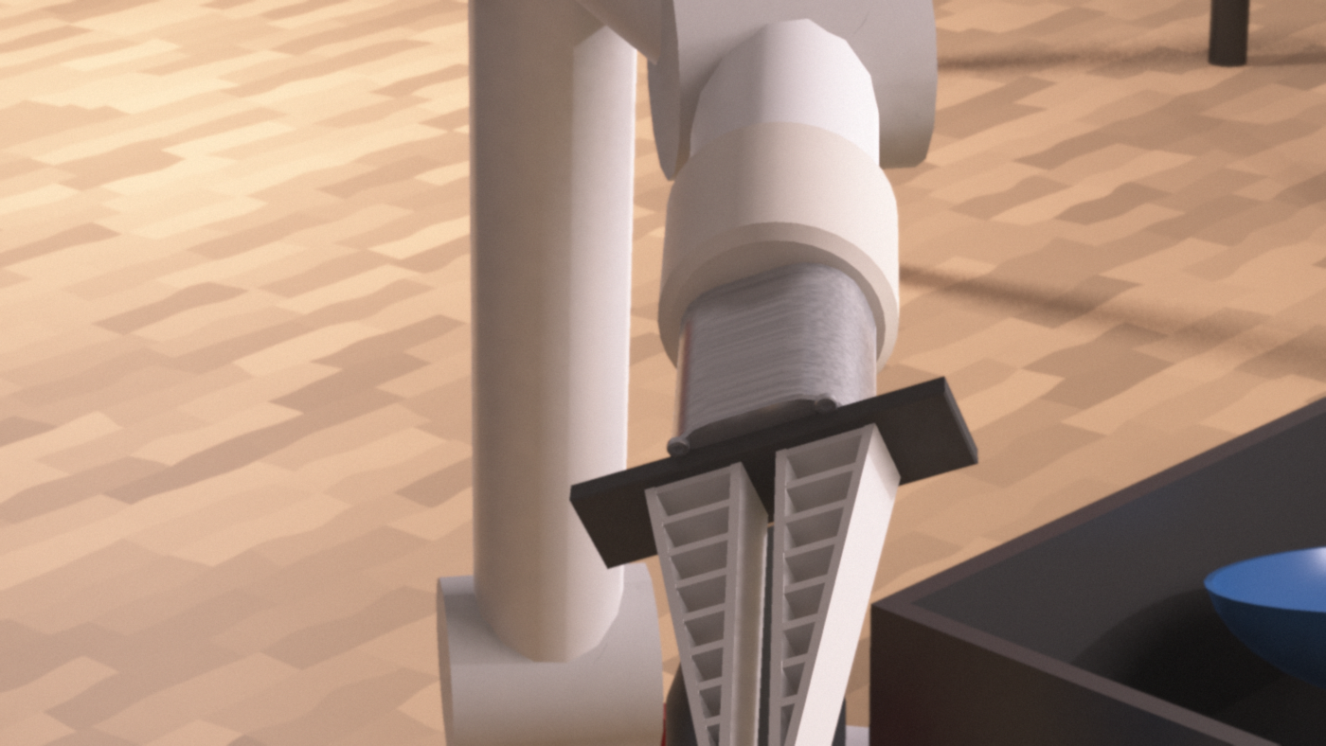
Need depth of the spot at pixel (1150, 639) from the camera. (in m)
1.31 metres
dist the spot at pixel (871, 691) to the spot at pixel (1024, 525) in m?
0.37 metres
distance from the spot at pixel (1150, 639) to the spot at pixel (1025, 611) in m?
0.09 metres
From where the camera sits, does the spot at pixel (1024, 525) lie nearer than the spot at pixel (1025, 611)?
no
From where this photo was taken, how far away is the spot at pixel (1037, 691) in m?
1.14 metres
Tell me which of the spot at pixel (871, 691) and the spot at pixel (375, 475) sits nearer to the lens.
the spot at pixel (871, 691)
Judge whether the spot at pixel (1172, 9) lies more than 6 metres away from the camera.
no
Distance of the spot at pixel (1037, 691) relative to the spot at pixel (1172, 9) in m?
1.42 metres
